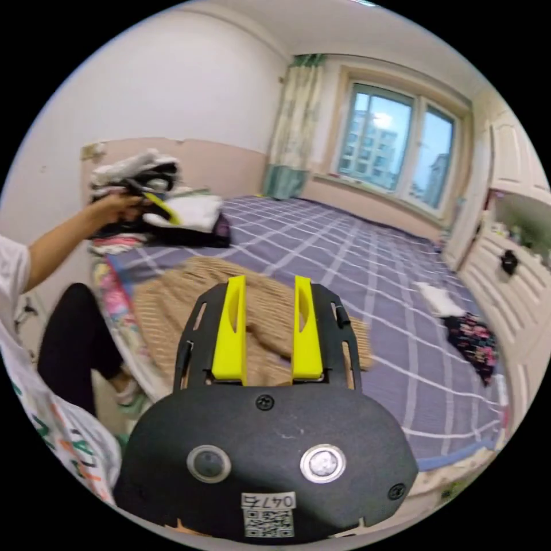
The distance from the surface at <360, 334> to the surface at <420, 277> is 86.7 centimetres.
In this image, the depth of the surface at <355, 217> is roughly 183.4 centimetres.
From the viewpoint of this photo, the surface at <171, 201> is 65.0 centimetres away.
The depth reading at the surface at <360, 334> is 42.0 centimetres.
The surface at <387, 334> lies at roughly 43.9 centimetres from the camera.
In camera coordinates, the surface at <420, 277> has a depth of 84.2 centimetres.
